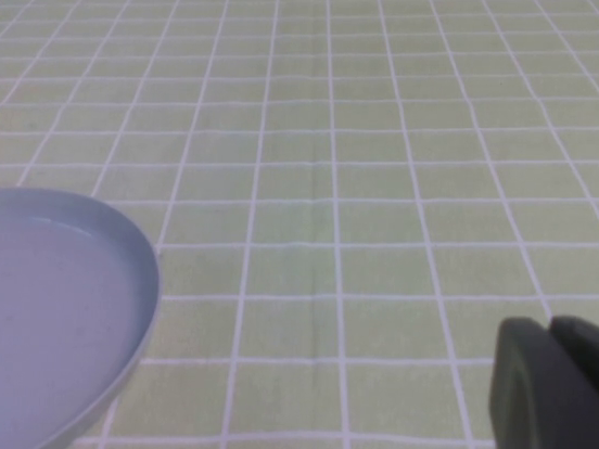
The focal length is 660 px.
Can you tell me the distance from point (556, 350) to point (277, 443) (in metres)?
0.181

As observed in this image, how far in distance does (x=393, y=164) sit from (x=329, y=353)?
158 millimetres

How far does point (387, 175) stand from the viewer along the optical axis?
404mm

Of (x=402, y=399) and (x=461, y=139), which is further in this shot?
(x=461, y=139)

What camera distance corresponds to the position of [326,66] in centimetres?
51.9

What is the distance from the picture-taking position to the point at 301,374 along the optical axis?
287mm

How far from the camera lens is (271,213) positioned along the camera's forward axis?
37.7cm

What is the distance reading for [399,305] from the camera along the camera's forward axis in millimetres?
319

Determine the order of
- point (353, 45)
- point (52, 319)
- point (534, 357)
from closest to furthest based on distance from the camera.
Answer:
point (534, 357)
point (52, 319)
point (353, 45)

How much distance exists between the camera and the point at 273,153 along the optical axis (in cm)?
42.5

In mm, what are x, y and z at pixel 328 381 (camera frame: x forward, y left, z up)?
(284, -12, -68)

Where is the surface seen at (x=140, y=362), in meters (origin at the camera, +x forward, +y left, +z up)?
(0.294, 0.071, -0.062)

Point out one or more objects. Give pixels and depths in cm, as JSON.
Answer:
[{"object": "grey-blue plate", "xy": [116, 298], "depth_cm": 32.2}]

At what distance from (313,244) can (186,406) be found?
0.384 feet

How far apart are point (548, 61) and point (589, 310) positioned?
0.271 metres

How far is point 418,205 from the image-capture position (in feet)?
1.248

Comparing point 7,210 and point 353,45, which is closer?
point 7,210

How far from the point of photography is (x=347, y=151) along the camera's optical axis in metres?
0.426
